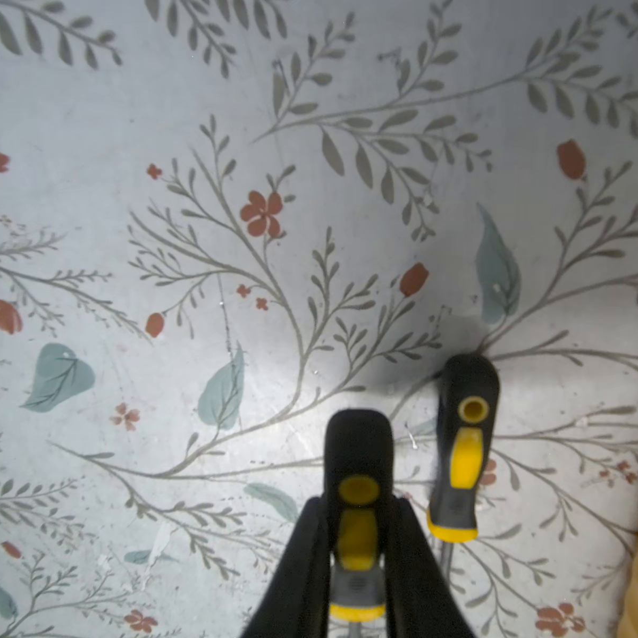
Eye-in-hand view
Q: Figure out the length of the black-and-yellow handle @ (468, 402).
a) 23 millimeters b) 62 millimeters c) 14 millimeters d) 38 millimeters
A: b) 62 millimeters
Q: Teleop here, how wide is the black-and-yellow handle @ (468, 402) so I can set the jaws? Use mm. A rough figure will do.
A: 15 millimeters
Q: Looking at this photo, what's the depth of the black-and-yellow handle @ (468, 402)?
a) 13 millimeters b) 51 millimeters c) 100 millimeters d) 26 millimeters
A: c) 100 millimeters
